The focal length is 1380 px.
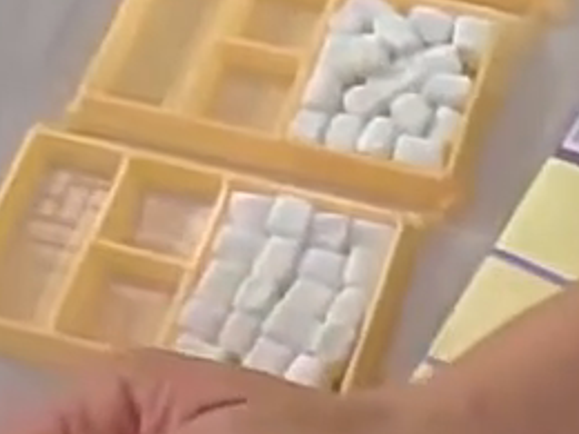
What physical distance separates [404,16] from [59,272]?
0.14 m

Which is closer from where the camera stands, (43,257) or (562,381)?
(562,381)

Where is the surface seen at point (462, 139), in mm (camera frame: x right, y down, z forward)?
(54, -24, 429)

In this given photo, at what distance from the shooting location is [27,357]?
42.0 cm

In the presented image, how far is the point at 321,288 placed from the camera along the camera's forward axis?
1.356 feet

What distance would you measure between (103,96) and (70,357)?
0.299 feet

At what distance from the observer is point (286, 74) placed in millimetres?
459

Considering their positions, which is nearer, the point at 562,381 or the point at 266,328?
the point at 562,381

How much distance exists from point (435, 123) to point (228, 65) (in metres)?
0.08

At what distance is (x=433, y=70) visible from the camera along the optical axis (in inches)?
17.51

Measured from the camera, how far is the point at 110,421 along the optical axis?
320 mm

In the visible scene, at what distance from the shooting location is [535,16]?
0.46m

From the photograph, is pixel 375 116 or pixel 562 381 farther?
pixel 375 116

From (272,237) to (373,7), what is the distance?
0.297ft

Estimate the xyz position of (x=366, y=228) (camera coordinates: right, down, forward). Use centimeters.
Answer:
(2.3, 0.3, 41.7)

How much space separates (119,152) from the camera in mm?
449

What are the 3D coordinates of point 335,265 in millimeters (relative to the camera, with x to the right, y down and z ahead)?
(14, 15, 415)

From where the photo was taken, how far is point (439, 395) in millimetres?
319

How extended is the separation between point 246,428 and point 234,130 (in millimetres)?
165

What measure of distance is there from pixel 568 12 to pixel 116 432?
230mm

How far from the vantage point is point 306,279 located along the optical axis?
0.41m
